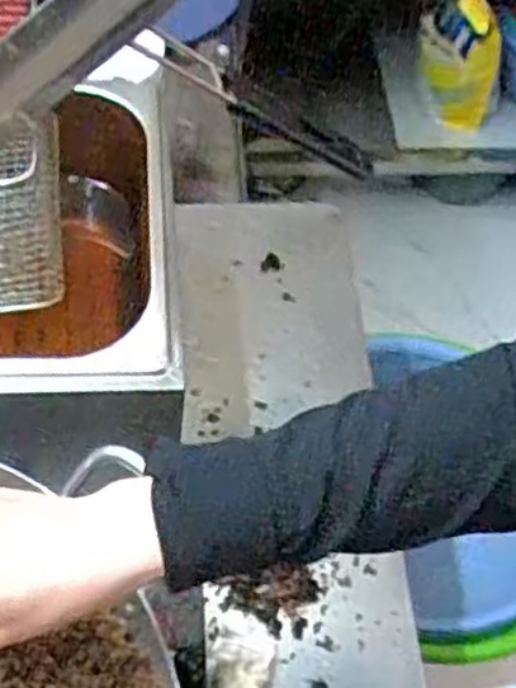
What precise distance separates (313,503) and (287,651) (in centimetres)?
27.0

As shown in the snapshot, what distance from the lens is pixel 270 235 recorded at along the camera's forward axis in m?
0.798

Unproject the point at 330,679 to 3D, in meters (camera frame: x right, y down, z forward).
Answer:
(0.049, 0.234, 0.591)

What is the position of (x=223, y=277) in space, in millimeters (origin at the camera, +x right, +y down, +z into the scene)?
(-33, -58, 778)

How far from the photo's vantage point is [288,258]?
0.793 m

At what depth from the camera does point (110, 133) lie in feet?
2.146

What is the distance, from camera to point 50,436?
20.16 inches

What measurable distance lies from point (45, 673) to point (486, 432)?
0.241m

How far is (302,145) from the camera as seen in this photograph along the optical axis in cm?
171.9

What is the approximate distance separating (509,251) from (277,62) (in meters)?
0.623

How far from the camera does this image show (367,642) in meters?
0.608

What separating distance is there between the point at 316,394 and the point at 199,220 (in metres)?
0.199

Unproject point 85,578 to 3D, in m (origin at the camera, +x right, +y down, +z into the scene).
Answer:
(-0.071, 0.096, 0.338)

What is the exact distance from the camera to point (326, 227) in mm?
810

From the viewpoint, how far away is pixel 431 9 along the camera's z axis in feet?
4.949

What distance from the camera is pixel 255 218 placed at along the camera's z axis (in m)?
0.806

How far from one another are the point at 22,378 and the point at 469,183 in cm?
141.3

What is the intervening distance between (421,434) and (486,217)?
59.55 inches
